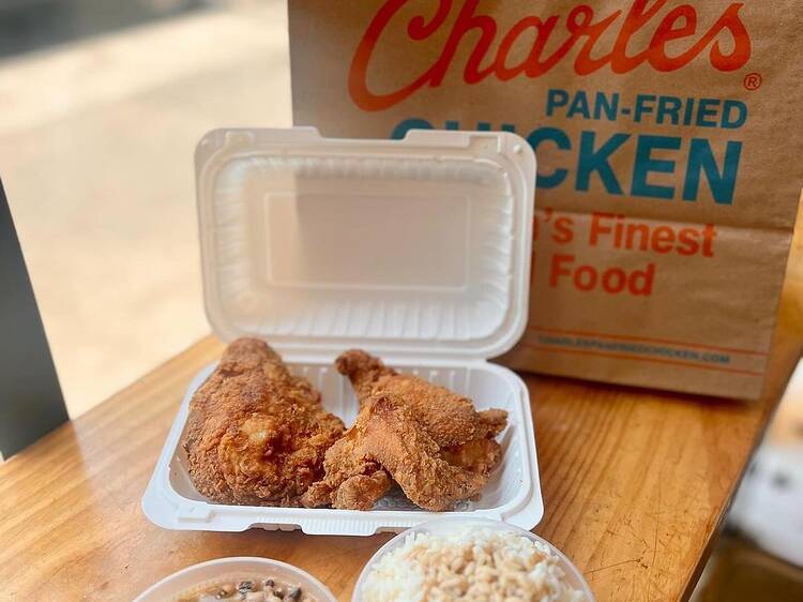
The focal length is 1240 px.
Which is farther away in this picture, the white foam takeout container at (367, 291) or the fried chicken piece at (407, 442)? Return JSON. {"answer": "white foam takeout container"}
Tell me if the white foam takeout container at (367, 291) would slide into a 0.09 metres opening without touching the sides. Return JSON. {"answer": false}
